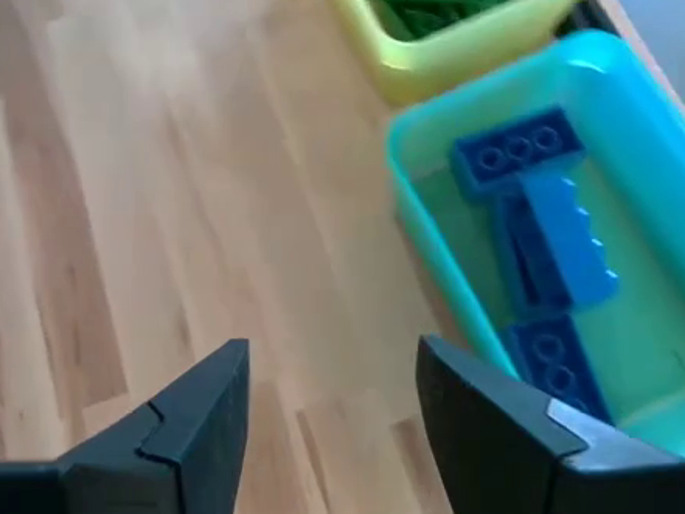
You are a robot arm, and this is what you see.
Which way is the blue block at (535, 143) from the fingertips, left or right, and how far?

Probably 12.5 centimeters right.

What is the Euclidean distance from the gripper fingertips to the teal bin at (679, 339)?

Close to 24.9 centimeters.

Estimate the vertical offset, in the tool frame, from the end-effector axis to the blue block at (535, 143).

Looks like 2.4 centimeters up.

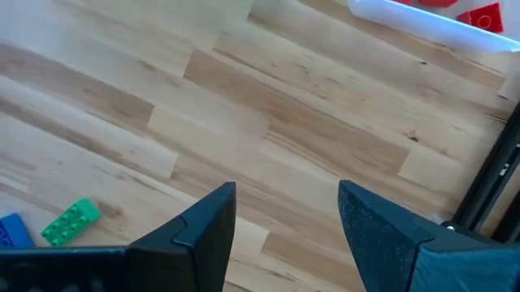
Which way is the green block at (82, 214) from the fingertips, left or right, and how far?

Probably 24.0 centimeters left.

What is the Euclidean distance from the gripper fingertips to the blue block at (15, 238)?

Close to 41.4 centimeters.

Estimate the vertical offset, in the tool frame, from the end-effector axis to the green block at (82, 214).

Looks like 13.8 centimeters down.

